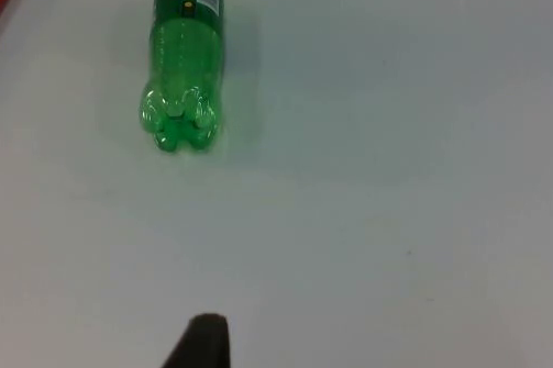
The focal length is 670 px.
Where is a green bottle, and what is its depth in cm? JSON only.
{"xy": [179, 104], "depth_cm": 48.9}
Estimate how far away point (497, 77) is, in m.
0.565
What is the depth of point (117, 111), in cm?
55.4
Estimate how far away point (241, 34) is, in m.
0.614
